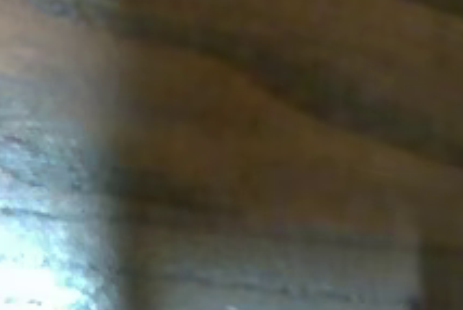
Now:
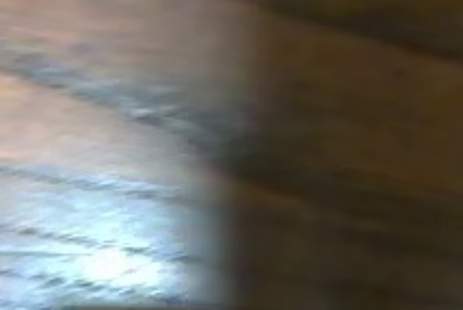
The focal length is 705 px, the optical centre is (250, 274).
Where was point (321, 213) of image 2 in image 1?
out of view
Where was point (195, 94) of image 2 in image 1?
out of view
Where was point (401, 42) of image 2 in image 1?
out of view
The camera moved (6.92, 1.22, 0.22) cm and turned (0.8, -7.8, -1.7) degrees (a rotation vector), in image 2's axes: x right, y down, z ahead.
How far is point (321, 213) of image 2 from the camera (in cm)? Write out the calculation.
Same point in image 1: out of view, so can't triangulate
Estimated depth ≈ 8.8 cm
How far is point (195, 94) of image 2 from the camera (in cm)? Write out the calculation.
Same point in image 1: out of view, so can't triangulate
Estimated depth ≈ 8.5 cm
